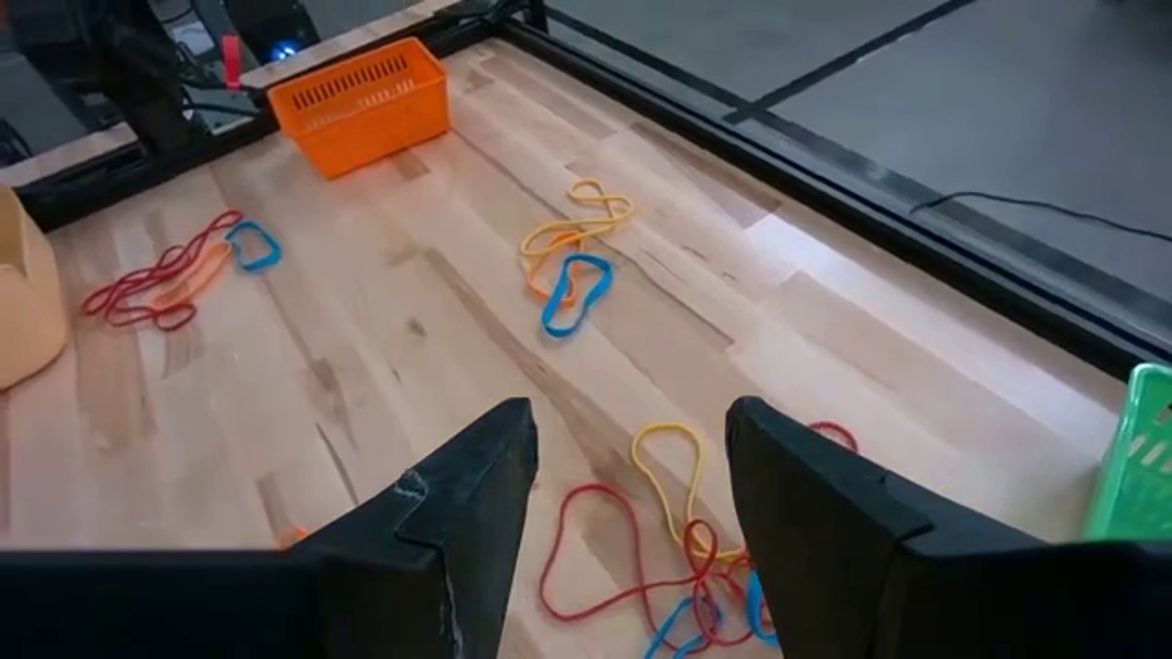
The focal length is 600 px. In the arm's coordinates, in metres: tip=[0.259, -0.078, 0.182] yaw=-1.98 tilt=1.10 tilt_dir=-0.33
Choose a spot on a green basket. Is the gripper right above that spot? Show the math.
Green basket: pixel (1128, 515)
Where the gripper would land: below the image
Error right in the image ≈ 0.203 m
Error up in the image ≈ 0.054 m
Image right, in the arm's axes = (cos(yaw), sin(yaw)) = (cos(-1.98), sin(-1.98)) = (-0.398, -0.917)
Image up, in the arm's axes = (-sin(yaw), cos(yaw)) = (0.917, -0.398)
Move = error right × image right + error up × image up = 0.203 × (-0.398, -0.917) + 0.054 × (0.917, -0.398) = (-0.031, -0.208) m
Goal = tip + move = (0.259, -0.078) + (-0.031, -0.208) = (0.228, -0.286) m
Distance to move = √((-0.031)² + (-0.208)²) = 0.210 m
Lined up (within 0.02 m)? 0.210 ≥ 0.02, so no
